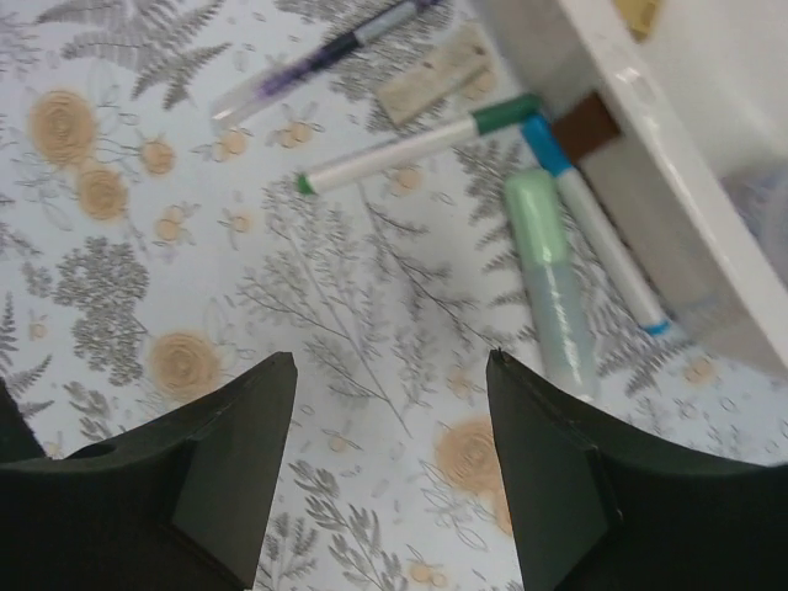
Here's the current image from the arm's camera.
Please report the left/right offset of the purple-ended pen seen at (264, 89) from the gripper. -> 2.6 inches to the left
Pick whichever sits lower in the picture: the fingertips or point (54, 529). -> Point (54, 529)
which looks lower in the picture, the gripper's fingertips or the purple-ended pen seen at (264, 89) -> The gripper's fingertips
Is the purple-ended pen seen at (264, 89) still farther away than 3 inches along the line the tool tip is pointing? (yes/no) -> Yes
